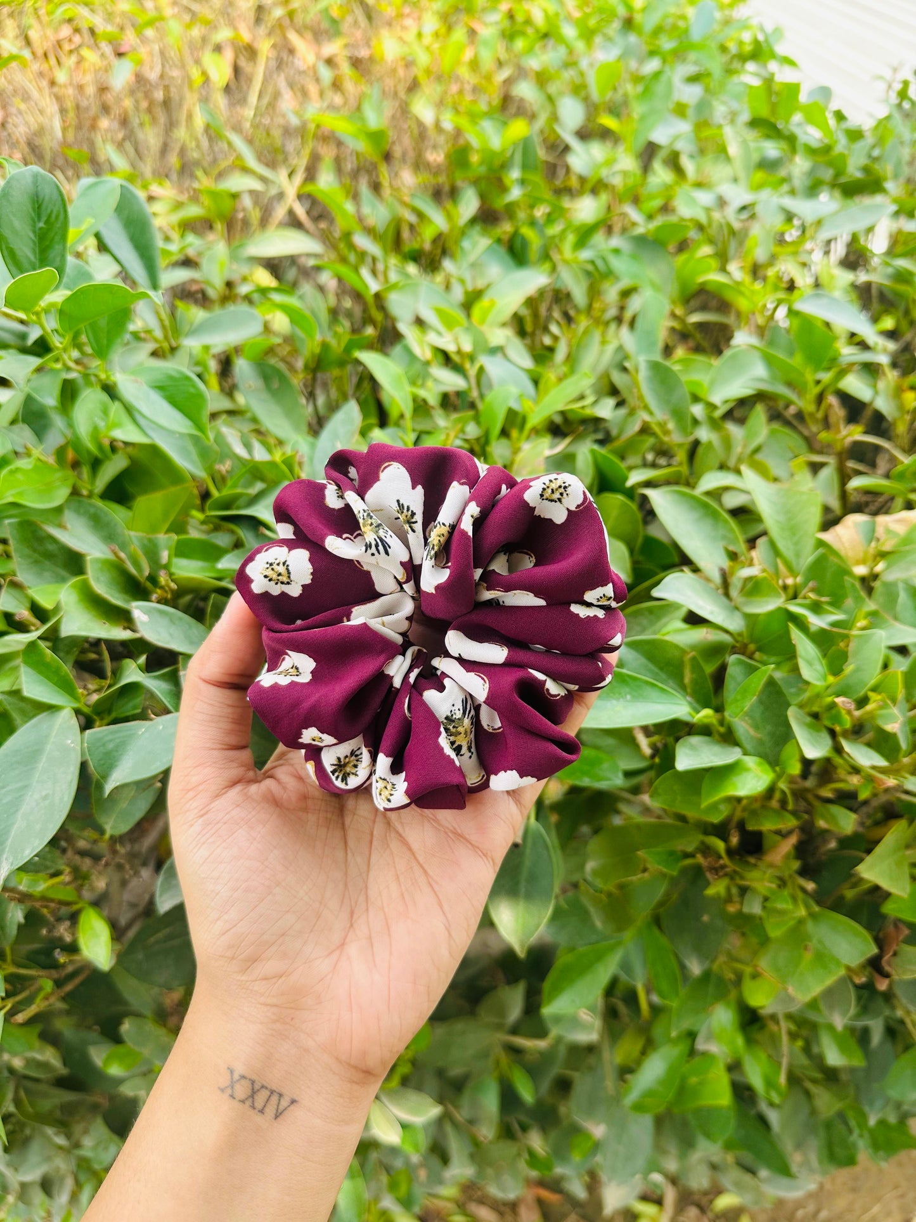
What would you say the width of the scrunchie near column 430, row 623 is?
Close to 0.106 metres.

Give me the depth of the green leaf near column 524, row 888.
Close to 0.310 metres.

Let me know the depth of the scrunchie near column 430, row 623.
Looks like 0.286 metres.

